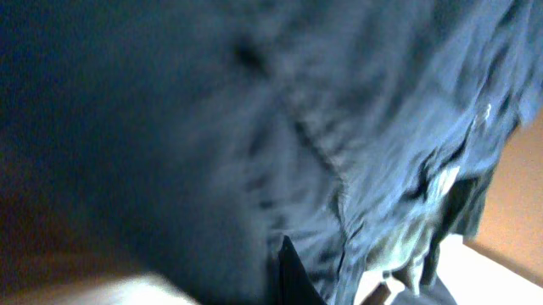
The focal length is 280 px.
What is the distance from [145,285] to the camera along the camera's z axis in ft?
0.241

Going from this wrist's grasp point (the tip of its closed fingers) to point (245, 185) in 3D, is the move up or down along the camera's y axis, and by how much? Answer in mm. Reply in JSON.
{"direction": "up", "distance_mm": 22}

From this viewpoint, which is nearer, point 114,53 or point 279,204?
point 114,53

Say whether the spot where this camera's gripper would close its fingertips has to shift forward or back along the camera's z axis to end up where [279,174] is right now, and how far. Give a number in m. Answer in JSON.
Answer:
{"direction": "forward", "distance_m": 0.022}

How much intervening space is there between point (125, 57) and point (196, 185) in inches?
1.62

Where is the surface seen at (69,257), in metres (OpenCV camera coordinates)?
(-0.048, 0.025, 0.064)

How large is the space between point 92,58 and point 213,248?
64 millimetres

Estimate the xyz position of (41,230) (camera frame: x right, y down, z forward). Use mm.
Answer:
(-52, 17, 62)

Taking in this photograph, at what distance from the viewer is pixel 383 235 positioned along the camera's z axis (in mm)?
238

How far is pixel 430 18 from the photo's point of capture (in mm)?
148

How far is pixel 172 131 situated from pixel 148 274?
0.129ft

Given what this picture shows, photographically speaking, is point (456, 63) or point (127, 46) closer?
point (127, 46)

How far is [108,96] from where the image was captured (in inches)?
2.57

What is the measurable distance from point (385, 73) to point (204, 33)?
0.101 meters

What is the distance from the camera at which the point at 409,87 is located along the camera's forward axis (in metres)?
0.158

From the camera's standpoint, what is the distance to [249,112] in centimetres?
9.6

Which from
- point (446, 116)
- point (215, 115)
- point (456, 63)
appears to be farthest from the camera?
point (446, 116)

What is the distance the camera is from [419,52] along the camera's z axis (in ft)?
0.502

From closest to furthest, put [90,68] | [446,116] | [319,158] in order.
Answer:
1. [90,68]
2. [319,158]
3. [446,116]

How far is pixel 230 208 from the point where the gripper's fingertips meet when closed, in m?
0.020

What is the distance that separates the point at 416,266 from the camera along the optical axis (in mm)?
317

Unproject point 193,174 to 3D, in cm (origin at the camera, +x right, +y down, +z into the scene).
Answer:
(-2.4, 0.6, 8.5)

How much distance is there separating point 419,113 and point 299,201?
0.105 metres

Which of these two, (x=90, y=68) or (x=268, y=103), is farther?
(x=268, y=103)

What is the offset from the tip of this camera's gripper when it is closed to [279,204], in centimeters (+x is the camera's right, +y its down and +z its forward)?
(0.4, -1.1, 2.6)

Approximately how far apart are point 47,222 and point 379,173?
162mm

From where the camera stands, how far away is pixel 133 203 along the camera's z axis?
7.4cm
